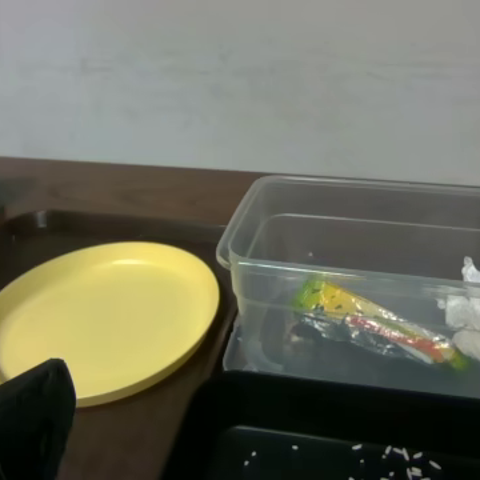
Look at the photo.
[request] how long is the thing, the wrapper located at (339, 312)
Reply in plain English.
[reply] Measured end to end, the wrapper located at (339, 312) is approximately 106 mm.
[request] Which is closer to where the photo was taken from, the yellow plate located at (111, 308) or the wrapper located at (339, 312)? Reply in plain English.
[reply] Depth-wise, of the yellow plate located at (111, 308) and the wrapper located at (339, 312), the nearer is the wrapper.
